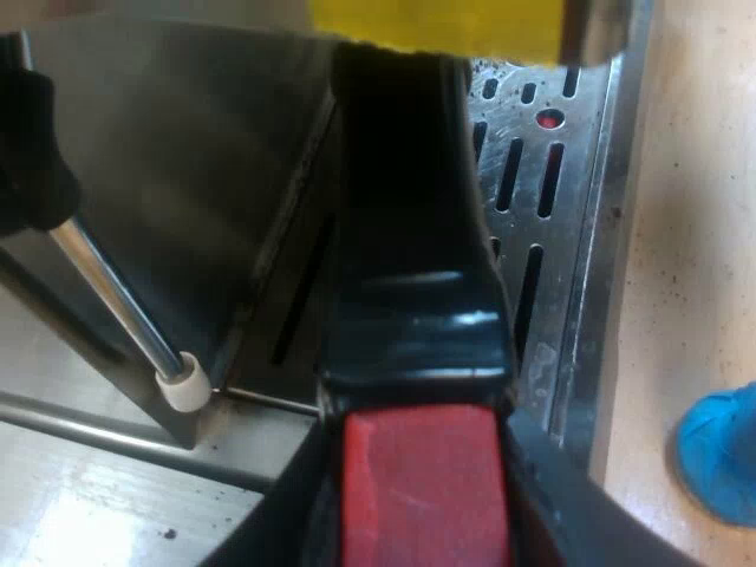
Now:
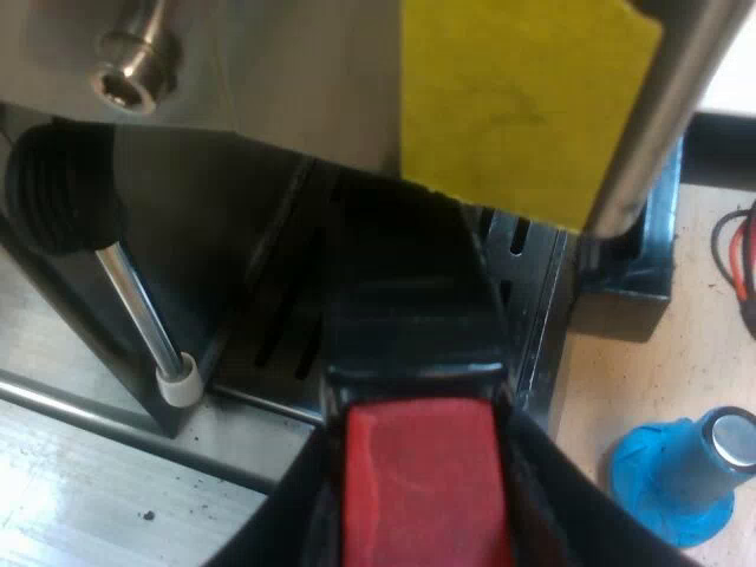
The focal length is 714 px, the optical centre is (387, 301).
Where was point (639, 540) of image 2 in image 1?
on the gripper
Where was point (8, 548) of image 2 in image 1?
out of view
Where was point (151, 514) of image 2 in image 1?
[173, 532]
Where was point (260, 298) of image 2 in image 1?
[272, 292]
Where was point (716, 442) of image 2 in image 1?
out of view
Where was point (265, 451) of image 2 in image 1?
[288, 455]
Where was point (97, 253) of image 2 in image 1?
[52, 234]
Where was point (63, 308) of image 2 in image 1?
[37, 309]
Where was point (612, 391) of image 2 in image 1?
[671, 361]
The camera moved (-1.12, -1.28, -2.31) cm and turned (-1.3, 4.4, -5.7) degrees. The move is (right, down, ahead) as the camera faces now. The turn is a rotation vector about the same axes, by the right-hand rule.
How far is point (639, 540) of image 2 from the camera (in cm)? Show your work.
In image 1: it moves with the camera, so can't triangulate
Depth ≈ 7.7 cm
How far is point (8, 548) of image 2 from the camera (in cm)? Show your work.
In image 1: out of view, so can't triangulate
Depth ≈ 24.0 cm
